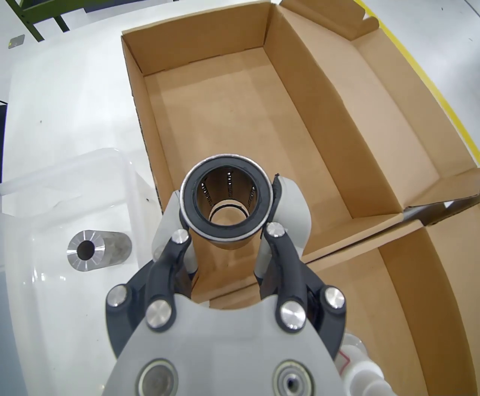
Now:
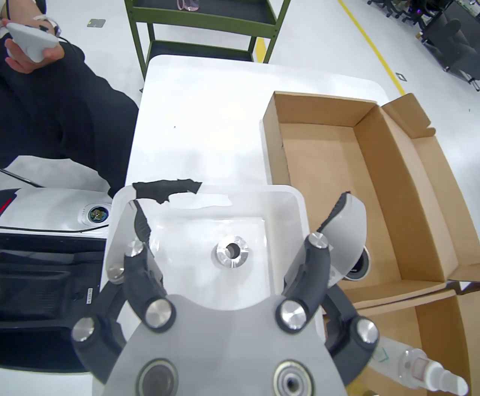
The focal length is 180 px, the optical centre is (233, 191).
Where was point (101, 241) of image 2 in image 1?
hidden
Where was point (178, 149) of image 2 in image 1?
[46, 144]
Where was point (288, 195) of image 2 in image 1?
[113, 158]
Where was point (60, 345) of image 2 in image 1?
hidden
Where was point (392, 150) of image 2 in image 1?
[302, 55]
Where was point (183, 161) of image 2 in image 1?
[52, 156]
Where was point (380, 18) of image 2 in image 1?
out of view
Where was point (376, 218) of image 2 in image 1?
[307, 151]
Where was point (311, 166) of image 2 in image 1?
[211, 112]
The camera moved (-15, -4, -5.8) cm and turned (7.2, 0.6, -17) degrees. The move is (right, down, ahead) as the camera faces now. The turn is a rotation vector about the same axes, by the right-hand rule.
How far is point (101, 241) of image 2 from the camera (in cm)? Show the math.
In image 1: hidden, so can't triangulate
Estimated depth: about 47.2 cm
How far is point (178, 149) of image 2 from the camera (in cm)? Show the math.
In image 1: (46, 144)
Lens distortion: too large to triangulate
Estimated depth: about 31.1 cm
